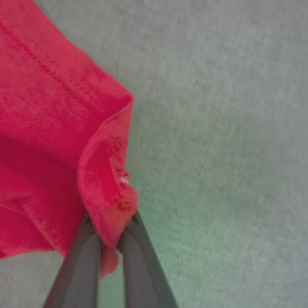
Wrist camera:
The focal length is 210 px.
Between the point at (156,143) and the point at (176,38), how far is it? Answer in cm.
around 5.5 centimeters
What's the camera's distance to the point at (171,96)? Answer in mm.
around 114 millimeters
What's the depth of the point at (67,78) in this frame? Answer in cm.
around 9.5 centimeters
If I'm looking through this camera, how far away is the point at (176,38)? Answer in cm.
around 11.3 centimeters
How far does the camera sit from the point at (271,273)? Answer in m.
around 0.147 meters
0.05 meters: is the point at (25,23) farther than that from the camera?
yep
